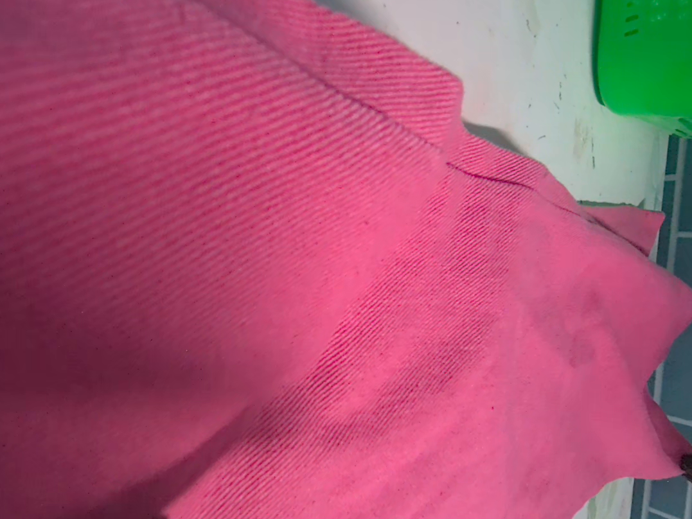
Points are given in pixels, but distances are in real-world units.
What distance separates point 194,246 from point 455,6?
5.67 inches

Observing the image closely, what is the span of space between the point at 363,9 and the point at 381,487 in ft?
0.45

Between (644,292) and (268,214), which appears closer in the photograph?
(268,214)

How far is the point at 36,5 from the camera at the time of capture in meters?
0.06

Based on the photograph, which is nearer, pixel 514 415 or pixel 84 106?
pixel 84 106

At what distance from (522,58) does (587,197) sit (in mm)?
136

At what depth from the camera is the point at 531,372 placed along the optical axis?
24.6cm

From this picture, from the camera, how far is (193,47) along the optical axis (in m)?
0.07

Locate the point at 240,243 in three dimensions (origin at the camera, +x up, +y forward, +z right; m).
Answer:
(0.003, 0.085, -0.022)

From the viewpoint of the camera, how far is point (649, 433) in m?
0.38

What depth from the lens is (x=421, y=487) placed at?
158mm

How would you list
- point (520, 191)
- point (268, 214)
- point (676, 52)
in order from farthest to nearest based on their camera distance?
point (676, 52) > point (520, 191) > point (268, 214)

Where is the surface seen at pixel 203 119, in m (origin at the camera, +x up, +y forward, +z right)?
(0.024, 0.077, -0.027)

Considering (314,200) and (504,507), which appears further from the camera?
(504,507)

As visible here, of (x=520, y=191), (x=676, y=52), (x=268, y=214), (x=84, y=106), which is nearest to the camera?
(x=84, y=106)

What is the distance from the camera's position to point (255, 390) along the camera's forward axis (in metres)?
0.10

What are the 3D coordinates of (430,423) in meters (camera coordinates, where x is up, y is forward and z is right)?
(-0.055, 0.155, 0.028)

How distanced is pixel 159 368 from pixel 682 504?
0.77 metres

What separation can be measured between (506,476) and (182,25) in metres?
0.24

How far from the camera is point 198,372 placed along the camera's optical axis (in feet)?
0.27

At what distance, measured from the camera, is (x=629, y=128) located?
1.297 ft

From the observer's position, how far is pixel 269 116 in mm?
85

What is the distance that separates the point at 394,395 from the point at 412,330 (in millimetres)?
20
